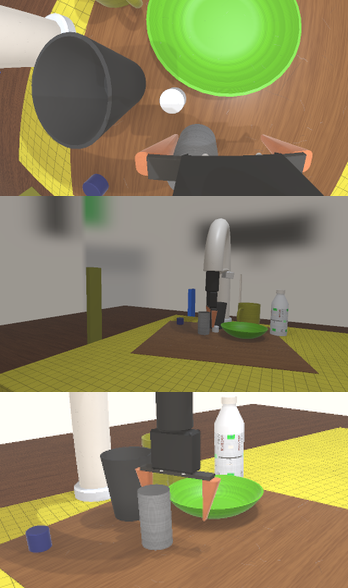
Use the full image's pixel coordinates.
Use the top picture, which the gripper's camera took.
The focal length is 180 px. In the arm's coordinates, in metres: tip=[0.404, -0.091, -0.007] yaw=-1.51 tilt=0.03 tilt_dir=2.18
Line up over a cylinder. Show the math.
Cylinder: at (173, 100)
Spot straight below the gripper: (217, 126)
Gap right in the image ~ -0.049 m
Gap up in the image ~ 0.032 m
Image right, in the arm's axes = (cos(yaw), sin(yaw)) = (cos(-1.51), sin(-1.51)) = (0.061, -0.998)
Image up, in the arm's axes = (-sin(yaw), cos(yaw)) = (0.998, 0.061)
Move = gap right * image right + gap up * image up = -0.049 * (0.061, -0.998) + 0.032 * (0.998, 0.061) = (0.029, 0.051) m
Target = tip + move = (0.404, -0.091) + (0.029, 0.051) = (0.433, -0.040) m
Distance to move = sqrt(0.029**2 + 0.051**2) = 0.059 m
Already lined up (within 0.02 m)? 0.059 >= 0.02, so no
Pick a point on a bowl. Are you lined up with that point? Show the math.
Bowl: at (223, 23)
Spot straight below the gripper: (217, 126)
Gap right in the image ~ 0.004 m
Gap up in the image ~ 0.120 m
Image right, in the arm's axes = (cos(yaw), sin(yaw)) = (cos(-1.51), sin(-1.51)) = (0.061, -0.998)
Image up, in the arm's axes = (-sin(yaw), cos(yaw)) = (0.998, 0.061)
Move = gap right * image right + gap up * image up = 0.004 * (0.061, -0.998) + 0.120 * (0.998, 0.061) = (0.120, 0.003) m
Target = tip + move = (0.404, -0.091) + (0.120, 0.003) = (0.524, -0.088) m
Distance to move = sqrt(0.120**2 + 0.003**2) = 0.120 m
Lined up (within 0.02 m)? 0.120 >= 0.02, so no
